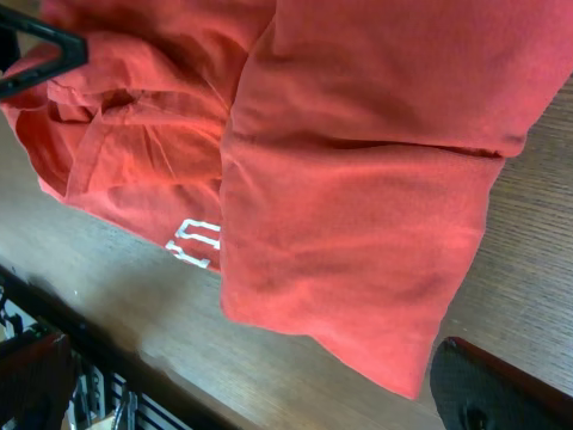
Ranking point <413, 147> and point <227, 65> by distance from the camera, which comes out farther?
point <227, 65>
Tell me the distance between the camera and point <506, 338>. Measure in centimetres.
20.1 cm
Find the distance between point <43, 251> and the camera. Measure in centimetres.
41.7 cm
Would you say point <28, 256> or point <254, 31> is farther from the camera?
point <28, 256>
